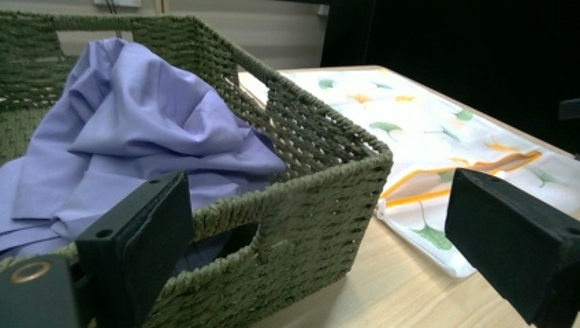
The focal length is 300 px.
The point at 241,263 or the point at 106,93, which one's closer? The point at 241,263 is closer to the camera.
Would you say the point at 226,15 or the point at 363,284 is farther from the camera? Farther: the point at 226,15
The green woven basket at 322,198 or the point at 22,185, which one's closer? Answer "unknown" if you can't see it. That's the green woven basket at 322,198.
